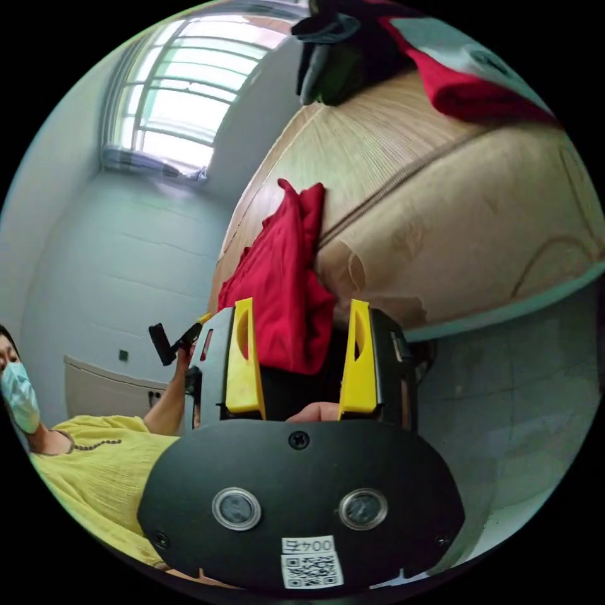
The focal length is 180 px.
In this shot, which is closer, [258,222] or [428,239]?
[428,239]

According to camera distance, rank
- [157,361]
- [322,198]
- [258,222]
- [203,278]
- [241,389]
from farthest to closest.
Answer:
[203,278] → [157,361] → [258,222] → [322,198] → [241,389]

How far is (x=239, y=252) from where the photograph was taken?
2.863ft

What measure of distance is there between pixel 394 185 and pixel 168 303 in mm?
2111

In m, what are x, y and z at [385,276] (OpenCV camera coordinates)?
(0.094, -0.033, 0.187)

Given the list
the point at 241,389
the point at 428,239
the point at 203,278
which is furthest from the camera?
the point at 203,278

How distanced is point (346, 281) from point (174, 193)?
2.909 metres

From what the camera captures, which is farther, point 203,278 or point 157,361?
point 203,278

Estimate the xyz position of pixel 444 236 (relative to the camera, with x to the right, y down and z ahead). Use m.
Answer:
(0.135, -0.067, 0.127)

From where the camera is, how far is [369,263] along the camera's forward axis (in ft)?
0.656

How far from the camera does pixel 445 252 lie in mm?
130

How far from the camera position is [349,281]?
22.6cm

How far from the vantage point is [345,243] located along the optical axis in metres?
0.234

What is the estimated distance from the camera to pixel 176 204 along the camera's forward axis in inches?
72.02

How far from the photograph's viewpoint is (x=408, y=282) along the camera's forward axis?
167 millimetres

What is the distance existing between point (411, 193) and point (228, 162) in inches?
103.96

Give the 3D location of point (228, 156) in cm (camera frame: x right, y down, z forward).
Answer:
(-96.1, -193.2, 167.7)

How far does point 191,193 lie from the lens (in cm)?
200.0

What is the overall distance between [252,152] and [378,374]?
8.534 ft

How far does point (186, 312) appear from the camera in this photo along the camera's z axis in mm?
1706

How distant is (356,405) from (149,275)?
225.7 centimetres

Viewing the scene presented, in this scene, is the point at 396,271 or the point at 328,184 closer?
the point at 396,271

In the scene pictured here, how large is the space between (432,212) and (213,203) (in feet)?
9.737
